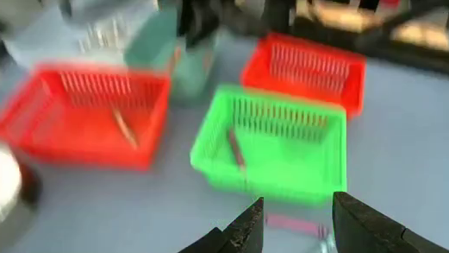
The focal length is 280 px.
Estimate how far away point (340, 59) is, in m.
0.396
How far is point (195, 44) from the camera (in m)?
0.360
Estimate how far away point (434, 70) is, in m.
0.478
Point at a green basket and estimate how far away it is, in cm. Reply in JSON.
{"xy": [289, 130], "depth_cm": 35.4}
